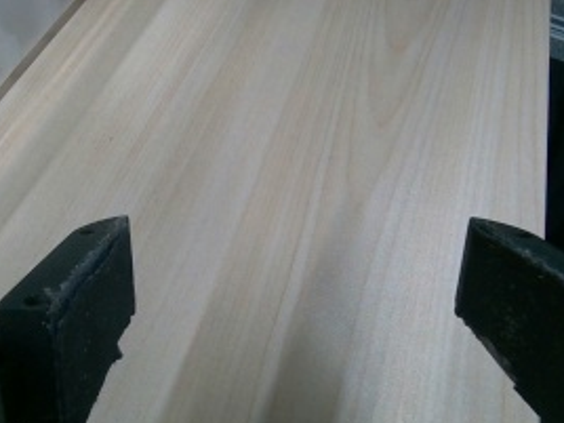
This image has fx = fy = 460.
Tell me the distance from the viewpoint to the spot at pixel (411, 350). [mm]
Answer:
144
What distance is the spot at pixel (186, 169) from the camera at in mm?
Answer:
161
How far back from the lens is the spot at pixel (554, 373) in mm?
Answer:
74
Report the depth value at the spot at pixel (464, 283). [mm]
Answer:
97
How far does the spot at pixel (438, 72) lie from the point of view of this shot in mm?
Answer:
201
camera to the spot at pixel (30, 121) distance pls
[mm]
Answer:
161
Quick sanity check: the spot at pixel (276, 398) more than 90 millimeters out from the camera? Reply YES or NO.
Answer:
YES.
So how far is the spot at pixel (30, 121) from the spot at pixel (438, 72) in mm?
Answer:
166
